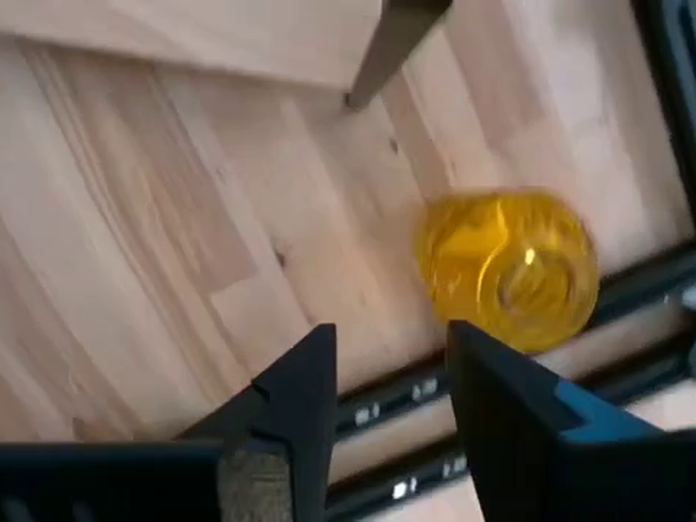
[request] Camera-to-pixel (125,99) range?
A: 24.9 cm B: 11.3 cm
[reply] A: 24.9 cm
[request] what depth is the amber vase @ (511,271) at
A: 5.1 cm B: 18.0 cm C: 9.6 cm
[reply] B: 18.0 cm
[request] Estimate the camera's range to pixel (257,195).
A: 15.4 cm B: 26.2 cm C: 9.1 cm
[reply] B: 26.2 cm
